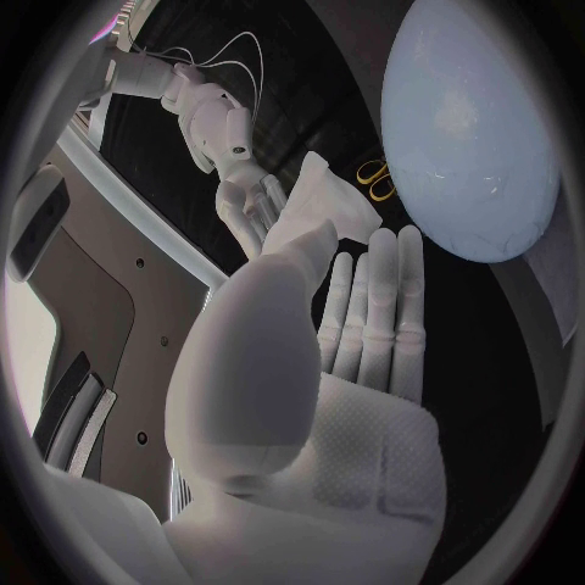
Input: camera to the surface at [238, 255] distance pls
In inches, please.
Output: 59.1 inches
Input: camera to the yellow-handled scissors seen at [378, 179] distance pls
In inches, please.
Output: 12.6 inches
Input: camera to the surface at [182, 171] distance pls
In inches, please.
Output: 36.8 inches
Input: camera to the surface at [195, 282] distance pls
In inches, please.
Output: 52.7 inches
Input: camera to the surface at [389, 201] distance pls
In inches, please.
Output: 12.0 inches
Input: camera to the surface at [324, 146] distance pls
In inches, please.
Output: 36.4 inches
